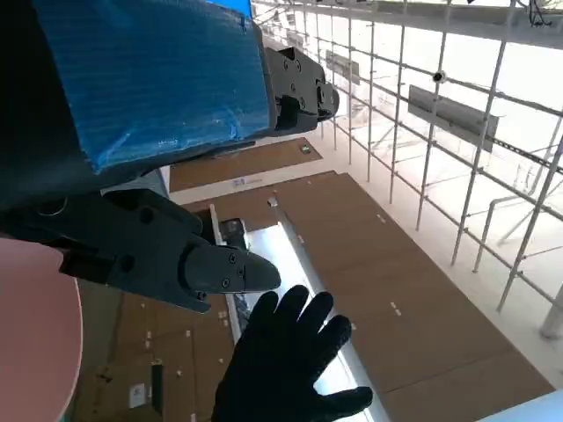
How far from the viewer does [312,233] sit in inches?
99.15

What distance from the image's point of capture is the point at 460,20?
7.516 feet

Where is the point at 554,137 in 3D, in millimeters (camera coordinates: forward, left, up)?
(1919, -1542, 426)

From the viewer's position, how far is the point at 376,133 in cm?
343.4

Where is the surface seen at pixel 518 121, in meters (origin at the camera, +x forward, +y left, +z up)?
(2.098, -1.464, 0.563)

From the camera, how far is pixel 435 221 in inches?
104.20

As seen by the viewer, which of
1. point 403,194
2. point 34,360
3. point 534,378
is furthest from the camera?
point 403,194

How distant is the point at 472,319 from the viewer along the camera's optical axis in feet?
5.838

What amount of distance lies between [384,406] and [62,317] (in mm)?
1526

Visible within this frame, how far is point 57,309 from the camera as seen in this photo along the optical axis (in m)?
0.310

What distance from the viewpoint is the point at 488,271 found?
2.207 m

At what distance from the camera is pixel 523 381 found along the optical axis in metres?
1.503

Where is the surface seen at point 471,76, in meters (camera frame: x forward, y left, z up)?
(2.351, -1.319, 0.939)

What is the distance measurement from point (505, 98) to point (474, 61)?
1.185 feet

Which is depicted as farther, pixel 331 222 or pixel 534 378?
pixel 331 222

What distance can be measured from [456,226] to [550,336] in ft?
2.971

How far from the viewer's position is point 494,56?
2173 millimetres

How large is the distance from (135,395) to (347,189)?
213.2 cm

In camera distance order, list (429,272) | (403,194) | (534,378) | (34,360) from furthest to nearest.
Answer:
(403,194)
(429,272)
(534,378)
(34,360)

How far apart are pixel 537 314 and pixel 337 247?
1.206m

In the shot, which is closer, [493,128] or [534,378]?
[534,378]

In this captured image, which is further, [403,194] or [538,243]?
[403,194]

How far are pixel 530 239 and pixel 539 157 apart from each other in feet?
1.614
